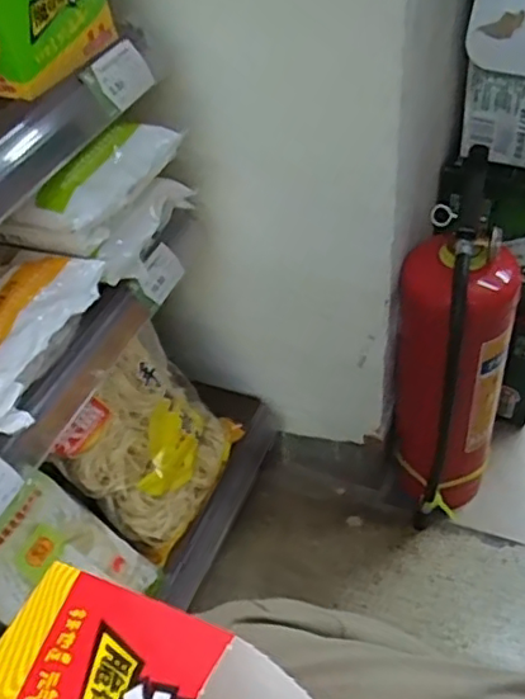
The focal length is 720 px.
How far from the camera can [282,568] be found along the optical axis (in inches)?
39.88

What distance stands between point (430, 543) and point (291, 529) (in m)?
0.200

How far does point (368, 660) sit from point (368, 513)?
25.11 inches

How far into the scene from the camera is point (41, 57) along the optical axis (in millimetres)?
549

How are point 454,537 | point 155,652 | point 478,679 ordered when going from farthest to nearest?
point 454,537 > point 478,679 > point 155,652

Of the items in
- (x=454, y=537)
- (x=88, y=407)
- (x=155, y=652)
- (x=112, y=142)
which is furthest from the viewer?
(x=454, y=537)

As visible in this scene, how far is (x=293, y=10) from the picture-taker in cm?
72.8

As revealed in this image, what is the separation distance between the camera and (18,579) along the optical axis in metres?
0.693

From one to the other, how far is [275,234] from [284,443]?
0.376 metres

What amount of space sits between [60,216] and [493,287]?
47.6 cm

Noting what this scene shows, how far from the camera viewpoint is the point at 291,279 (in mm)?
868

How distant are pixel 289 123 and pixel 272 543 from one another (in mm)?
585

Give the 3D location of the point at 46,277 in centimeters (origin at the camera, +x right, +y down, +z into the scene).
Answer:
(-17.9, -6.0, 60.7)

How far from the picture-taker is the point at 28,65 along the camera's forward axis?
540 millimetres

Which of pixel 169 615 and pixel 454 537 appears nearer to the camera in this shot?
pixel 169 615

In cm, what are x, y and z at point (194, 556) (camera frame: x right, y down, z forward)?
(-10.2, 31.5, 109.8)

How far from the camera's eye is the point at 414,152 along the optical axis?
755mm

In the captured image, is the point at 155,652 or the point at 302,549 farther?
the point at 302,549

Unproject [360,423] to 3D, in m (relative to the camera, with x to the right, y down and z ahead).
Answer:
(0.135, 0.101, 0.975)

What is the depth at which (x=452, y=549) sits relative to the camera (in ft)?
3.232

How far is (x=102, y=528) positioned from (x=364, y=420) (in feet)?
1.239

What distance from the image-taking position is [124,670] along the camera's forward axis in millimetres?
273
